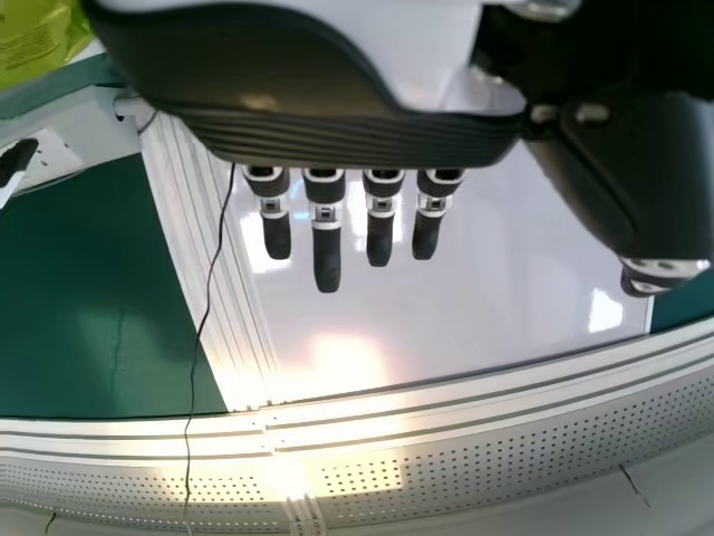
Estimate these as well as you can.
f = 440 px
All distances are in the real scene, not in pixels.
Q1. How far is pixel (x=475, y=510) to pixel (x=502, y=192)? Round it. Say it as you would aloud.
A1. Twenty-two inches.

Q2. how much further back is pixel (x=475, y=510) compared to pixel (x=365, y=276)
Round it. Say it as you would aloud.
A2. Six inches.

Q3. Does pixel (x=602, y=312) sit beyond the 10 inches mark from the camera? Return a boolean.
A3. True

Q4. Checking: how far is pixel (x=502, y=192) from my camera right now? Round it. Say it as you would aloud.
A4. Nineteen inches.

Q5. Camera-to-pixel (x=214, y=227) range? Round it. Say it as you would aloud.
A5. Nineteen inches.

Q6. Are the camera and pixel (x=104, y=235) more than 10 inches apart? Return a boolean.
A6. True

